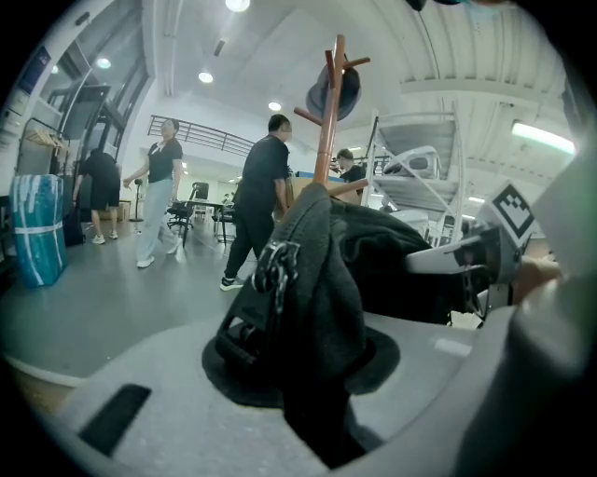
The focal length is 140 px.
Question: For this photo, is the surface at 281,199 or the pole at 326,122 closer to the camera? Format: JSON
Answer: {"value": "pole at 326,122"}

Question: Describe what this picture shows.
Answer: A fisheye view shows a wooden stand with dark fabric items on it in the foreground, with several people, shelving and a large blue wrapped package in the room behind.

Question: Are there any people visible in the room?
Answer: Yes, there are people.

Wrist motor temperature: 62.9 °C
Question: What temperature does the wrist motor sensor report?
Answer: The wrist motor temperature is 62.9 °C.

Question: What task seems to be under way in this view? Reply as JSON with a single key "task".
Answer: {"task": "handling a dark cloth item at a small wooden stand"}

